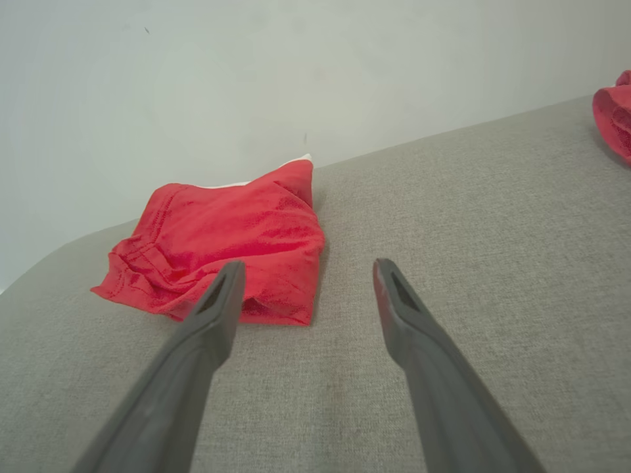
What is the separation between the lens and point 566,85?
45.0 cm

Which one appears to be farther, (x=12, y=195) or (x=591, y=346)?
(x=12, y=195)

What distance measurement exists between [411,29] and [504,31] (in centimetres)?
12.6

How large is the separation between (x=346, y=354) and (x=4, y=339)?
0.38 meters

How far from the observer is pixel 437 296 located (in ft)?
0.60

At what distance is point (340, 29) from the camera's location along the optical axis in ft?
1.49

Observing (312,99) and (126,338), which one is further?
(312,99)

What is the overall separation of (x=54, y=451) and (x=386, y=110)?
541mm

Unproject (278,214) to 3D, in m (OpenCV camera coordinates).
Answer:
(-0.027, -0.016, 0.235)

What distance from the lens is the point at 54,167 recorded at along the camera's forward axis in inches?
26.71

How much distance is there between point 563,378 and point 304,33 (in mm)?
500

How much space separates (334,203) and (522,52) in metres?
0.38

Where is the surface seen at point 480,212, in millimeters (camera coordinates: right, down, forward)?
(116, -17, 224)

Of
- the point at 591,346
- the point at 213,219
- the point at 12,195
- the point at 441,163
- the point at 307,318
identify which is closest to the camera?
the point at 591,346

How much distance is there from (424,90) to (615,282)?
412 mm

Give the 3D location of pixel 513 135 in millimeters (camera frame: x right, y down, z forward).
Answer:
(187, -96, 299)

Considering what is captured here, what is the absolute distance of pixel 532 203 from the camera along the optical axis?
21.4 centimetres

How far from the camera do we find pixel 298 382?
17.4 centimetres

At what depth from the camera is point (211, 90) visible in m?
0.53

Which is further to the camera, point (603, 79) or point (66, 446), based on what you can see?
point (603, 79)

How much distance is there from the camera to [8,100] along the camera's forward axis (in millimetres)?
597

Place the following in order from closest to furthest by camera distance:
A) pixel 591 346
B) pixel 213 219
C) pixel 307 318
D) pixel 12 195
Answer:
1. pixel 591 346
2. pixel 307 318
3. pixel 213 219
4. pixel 12 195

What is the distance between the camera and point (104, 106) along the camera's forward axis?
22.74 inches
